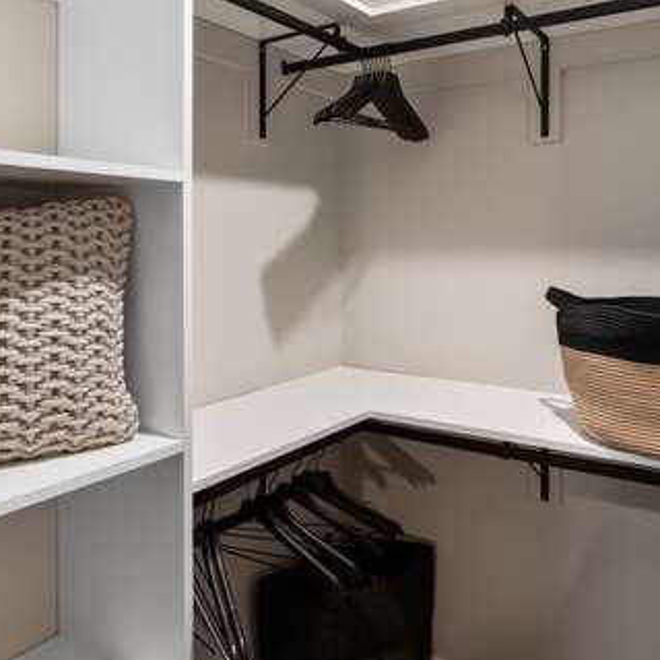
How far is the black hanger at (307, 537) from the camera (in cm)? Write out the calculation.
Edges: (272, 494), (349, 580)
Actual size ~ 26.5 cm
Apparent size = sqrt((349 - 272)**2 + (580 - 494)**2) = 115 px
Focal length ~ 620 px
Distance from the camera = focal length * actual size / apparent size = 620 * 26.5 / 115 = 142.9 cm
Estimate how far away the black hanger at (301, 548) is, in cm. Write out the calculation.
Edges: (260, 515), (343, 582)
Actual size ~ 23.5 cm
Apparent size = sqrt((343 - 260)**2 + (582 - 515)**2) = 107 px
Distance from the camera = focal length * actual size / apparent size = 620 * 23.5 / 107 = 136.2 cm
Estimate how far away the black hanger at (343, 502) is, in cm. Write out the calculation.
Edges: (294, 481), (397, 521)
Actual size ~ 27.2 cm
Apparent size = sqrt((397 - 294)**2 + (521 - 481)**2) = 110 px
Distance from the camera = focal length * actual size / apparent size = 620 * 27.2 / 110 = 153.3 cm
